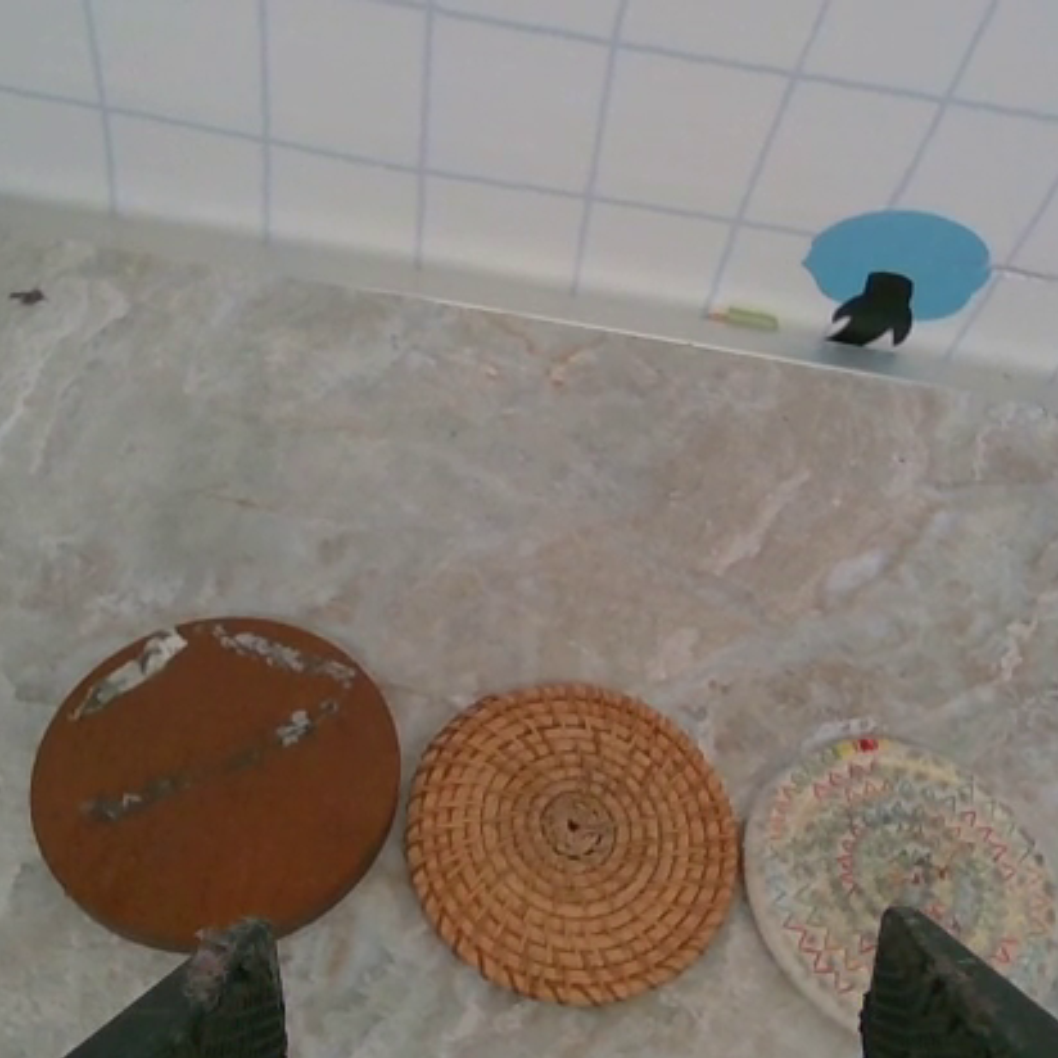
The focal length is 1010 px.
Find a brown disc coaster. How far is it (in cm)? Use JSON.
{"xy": [214, 779], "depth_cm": 30.6}
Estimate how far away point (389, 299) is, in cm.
46.2
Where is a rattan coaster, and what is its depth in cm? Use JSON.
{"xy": [571, 841], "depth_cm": 32.0}
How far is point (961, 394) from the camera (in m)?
0.487
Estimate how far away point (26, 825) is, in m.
0.301
